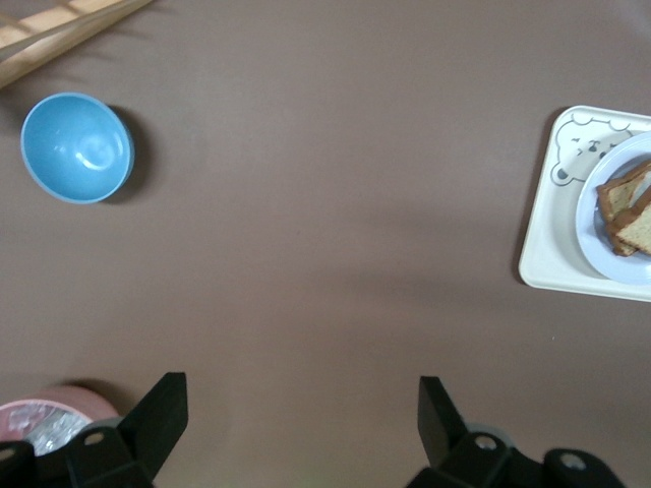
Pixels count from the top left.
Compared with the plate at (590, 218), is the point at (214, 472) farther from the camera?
Yep.
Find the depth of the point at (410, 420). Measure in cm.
64.9 cm.
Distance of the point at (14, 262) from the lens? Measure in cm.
57.6 cm.
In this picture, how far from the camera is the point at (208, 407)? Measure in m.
0.632 m.
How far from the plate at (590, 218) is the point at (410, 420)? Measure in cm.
41.7 cm.
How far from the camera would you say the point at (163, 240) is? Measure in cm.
57.6 cm.
